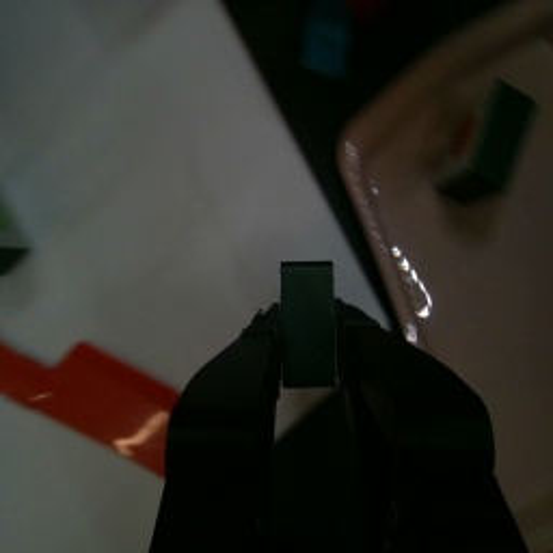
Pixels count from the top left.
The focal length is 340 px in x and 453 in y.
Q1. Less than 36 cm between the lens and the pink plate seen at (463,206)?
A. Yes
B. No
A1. A

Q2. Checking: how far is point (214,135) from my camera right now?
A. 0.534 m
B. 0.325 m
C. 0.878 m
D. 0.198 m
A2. D

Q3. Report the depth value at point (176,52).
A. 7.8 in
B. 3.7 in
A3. A

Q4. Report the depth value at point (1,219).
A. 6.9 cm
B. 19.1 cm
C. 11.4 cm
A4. B

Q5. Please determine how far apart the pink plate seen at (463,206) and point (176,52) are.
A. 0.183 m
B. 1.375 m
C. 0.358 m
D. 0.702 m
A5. A

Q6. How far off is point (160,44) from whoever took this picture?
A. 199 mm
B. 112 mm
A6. A

